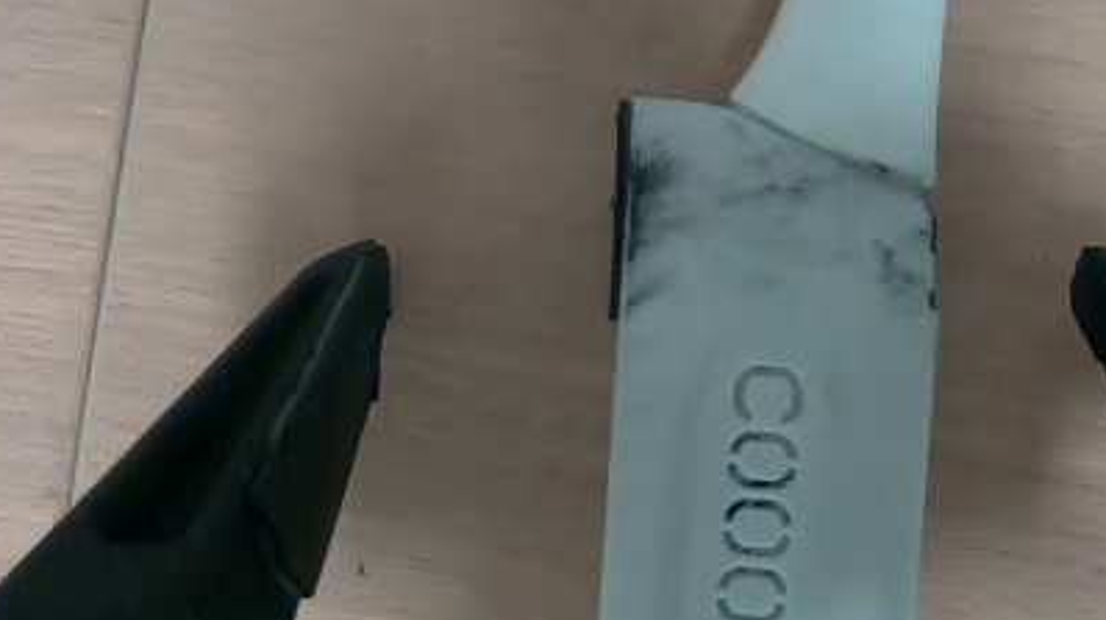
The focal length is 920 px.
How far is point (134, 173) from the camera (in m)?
0.14
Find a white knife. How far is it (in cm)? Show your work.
Location: (798, 490)
Edge pixels: (614, 269), (938, 295)
Span in pixels = √((938 − 614)² + (295 − 269)²) = 325 px
Actual span ≈ 4.3 cm
Distance = focal length × actual span ÷ span in pixels = 920 × 4.3 ÷ 325 = 12.2 cm
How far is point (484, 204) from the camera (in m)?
0.14
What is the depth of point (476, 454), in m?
0.14
